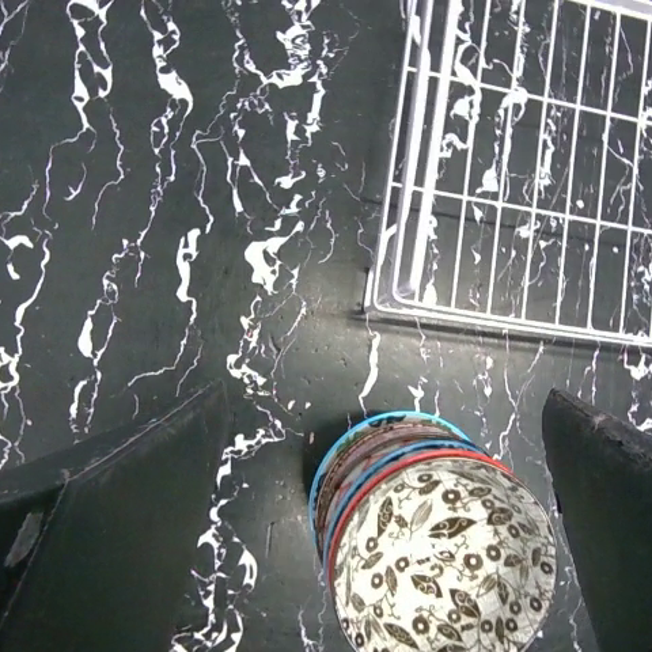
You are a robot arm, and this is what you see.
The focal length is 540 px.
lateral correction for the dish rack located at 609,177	Right.
